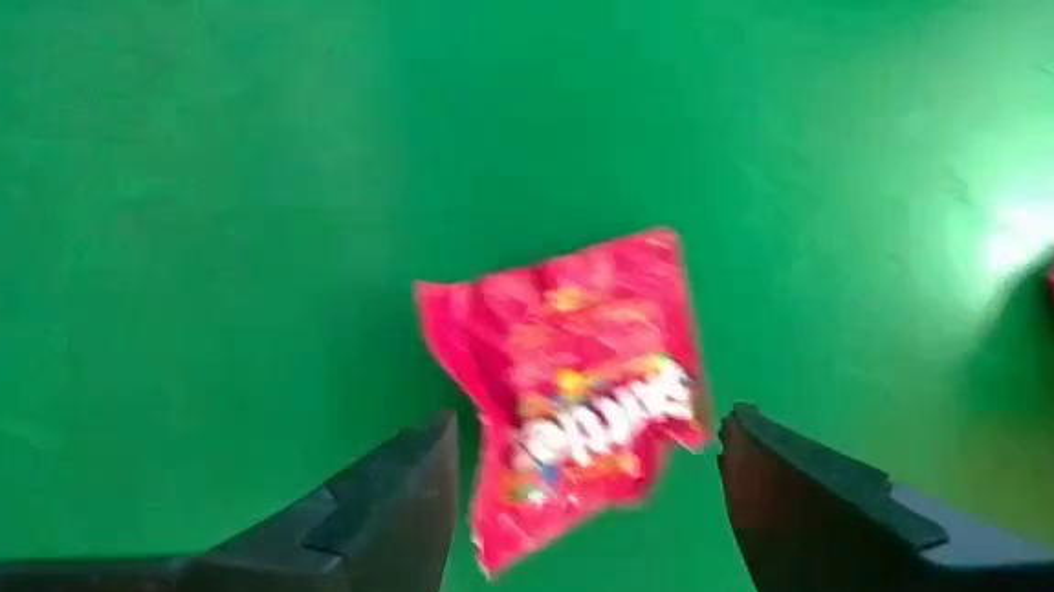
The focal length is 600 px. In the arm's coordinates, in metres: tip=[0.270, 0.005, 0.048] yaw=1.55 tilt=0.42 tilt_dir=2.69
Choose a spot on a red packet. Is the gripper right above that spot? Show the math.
Red packet: pixel (572, 383)
Spot straight below the gripper: (553, 408)
Error right in the image ≈ 0.005 m
Error up in the image ≈ 0.006 m
Image right, in the arm's axes = (cos(yaw), sin(yaw)) = (cos(1.55), sin(1.55)) = (0.021, 1.000)
Image up, in the arm's axes = (-sin(yaw), cos(yaw)) = (-1.000, 0.021)
Move = error right × image right + error up × image up = 0.005 × (0.021, 1.000) + 0.006 × (-1.000, 0.021) = (-0.006, 0.005) m
Target = tip + move = (0.270, 0.005) + (-0.006, 0.005) = (0.264, 0.010) m
Distance to move = √((-0.006)² + 0.005²) = 0.008 m
Lined up (within 0.02 m)? 0.008 < 0.02, so yes
